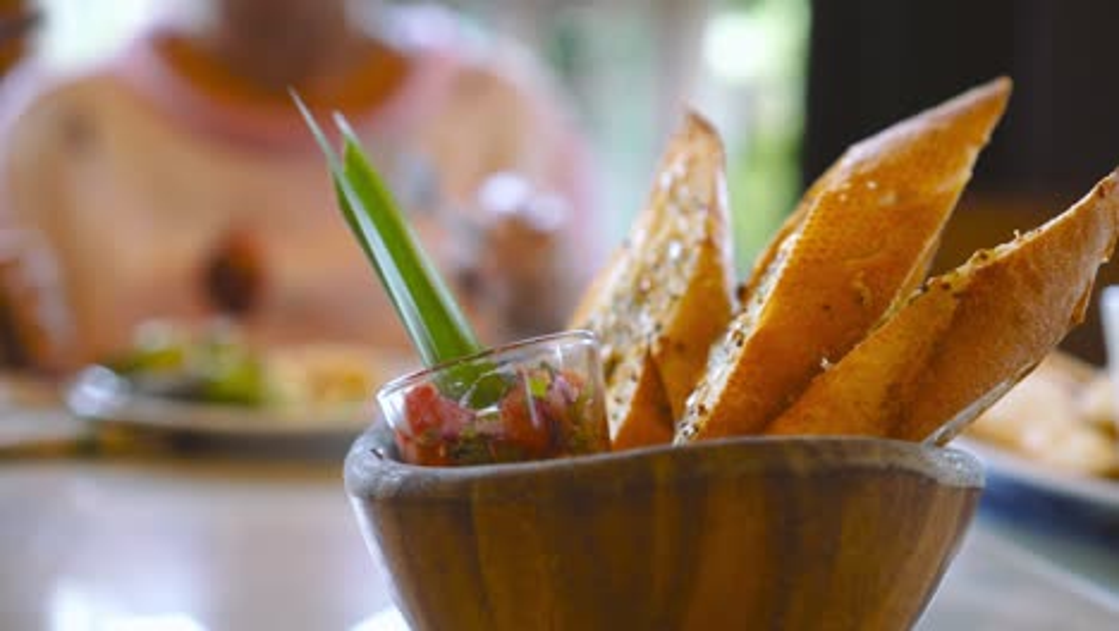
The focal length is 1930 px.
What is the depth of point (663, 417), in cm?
54.0
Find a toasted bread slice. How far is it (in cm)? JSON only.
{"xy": [840, 261], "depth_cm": 50.1}
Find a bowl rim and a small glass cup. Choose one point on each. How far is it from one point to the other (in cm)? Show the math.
Bowl rim: pixel (680, 457), depth ≈ 43.4 cm
Small glass cup: pixel (503, 405), depth ≈ 48.4 cm
Offset in the image plane ≈ 4.2 cm
Depth offset = 48.4 - 43.4 = 5.0 cm
Total distance = √(offset in the image plane² + depth offset²) = √(4.2² + 5.0²) = 6.5 cm
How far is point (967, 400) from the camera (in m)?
0.480
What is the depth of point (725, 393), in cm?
48.6
